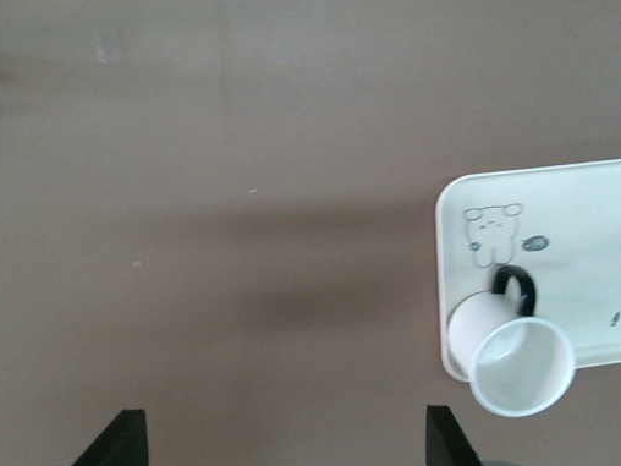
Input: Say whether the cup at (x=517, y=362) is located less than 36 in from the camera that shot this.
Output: Yes
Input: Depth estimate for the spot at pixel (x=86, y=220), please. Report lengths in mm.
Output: Maybe 441 mm.
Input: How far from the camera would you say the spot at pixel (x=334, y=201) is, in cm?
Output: About 45.1 cm.
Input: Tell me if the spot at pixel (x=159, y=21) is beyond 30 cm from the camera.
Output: Yes
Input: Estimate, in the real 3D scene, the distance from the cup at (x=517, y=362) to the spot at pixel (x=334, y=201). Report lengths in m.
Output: Estimated: 0.245 m.
